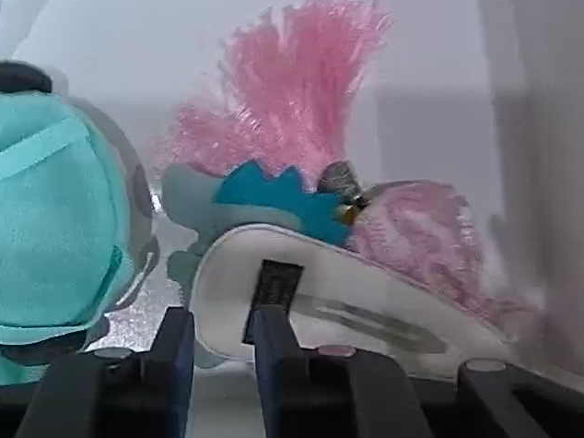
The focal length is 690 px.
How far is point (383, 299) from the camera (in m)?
0.225
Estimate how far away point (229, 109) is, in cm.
28.2
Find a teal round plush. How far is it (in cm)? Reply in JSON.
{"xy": [27, 253], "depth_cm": 24.3}
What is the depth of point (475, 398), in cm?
8.0
